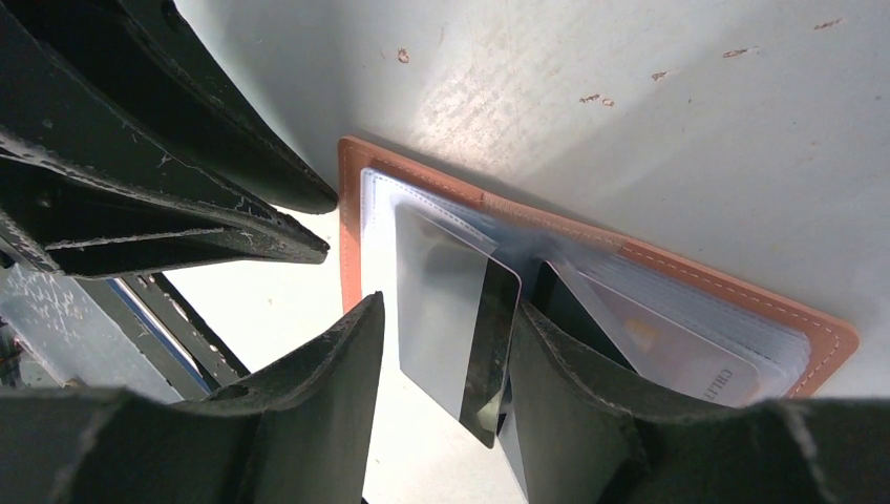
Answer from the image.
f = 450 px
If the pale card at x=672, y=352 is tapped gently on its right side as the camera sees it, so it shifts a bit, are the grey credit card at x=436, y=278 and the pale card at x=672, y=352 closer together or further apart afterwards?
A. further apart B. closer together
B. closer together
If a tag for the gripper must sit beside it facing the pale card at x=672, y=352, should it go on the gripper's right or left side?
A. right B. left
A. right
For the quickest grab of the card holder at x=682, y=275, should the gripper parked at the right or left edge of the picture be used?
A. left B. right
B. right
